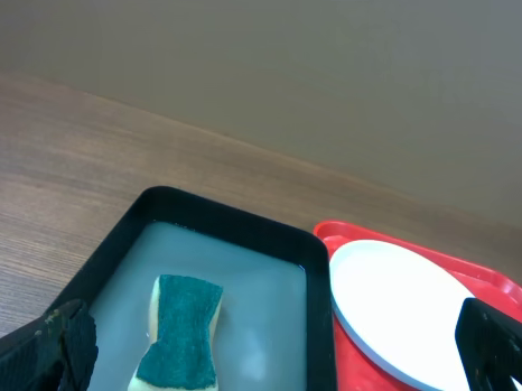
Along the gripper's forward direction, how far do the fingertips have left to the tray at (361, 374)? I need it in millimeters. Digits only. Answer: 128
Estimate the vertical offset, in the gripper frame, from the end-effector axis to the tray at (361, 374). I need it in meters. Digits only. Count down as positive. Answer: +0.193
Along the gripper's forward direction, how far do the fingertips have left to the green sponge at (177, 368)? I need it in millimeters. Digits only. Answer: 80
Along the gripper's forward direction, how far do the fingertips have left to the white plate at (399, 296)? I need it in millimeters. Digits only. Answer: 234
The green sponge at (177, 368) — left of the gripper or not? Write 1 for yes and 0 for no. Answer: 1
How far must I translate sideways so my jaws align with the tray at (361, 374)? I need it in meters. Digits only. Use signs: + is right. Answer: +0.070
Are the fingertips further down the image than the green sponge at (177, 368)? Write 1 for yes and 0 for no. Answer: 0
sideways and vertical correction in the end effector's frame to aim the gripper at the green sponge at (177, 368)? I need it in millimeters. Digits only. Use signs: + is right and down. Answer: [-60, +123]
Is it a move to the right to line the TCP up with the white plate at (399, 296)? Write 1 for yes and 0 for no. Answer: 1
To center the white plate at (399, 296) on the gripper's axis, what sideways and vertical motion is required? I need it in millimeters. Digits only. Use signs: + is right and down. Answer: [+135, +206]
